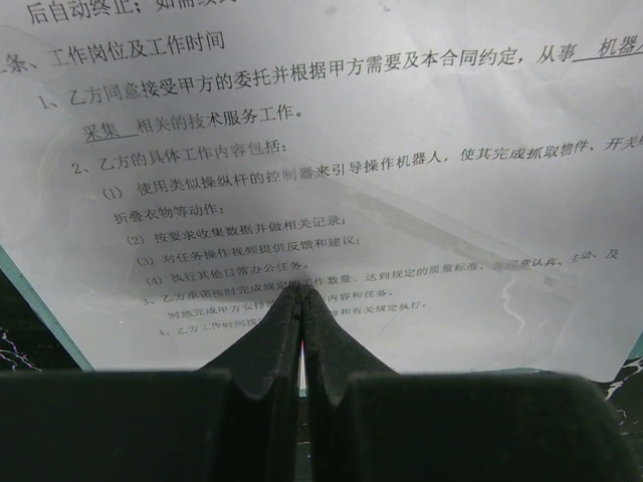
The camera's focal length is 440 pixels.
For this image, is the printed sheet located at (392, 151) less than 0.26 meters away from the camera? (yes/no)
yes
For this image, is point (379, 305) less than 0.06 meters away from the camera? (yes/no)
no
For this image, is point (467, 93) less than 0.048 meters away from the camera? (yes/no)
no
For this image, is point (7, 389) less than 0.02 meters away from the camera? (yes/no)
no
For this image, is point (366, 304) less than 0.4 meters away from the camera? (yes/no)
yes
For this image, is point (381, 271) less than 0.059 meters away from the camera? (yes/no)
no
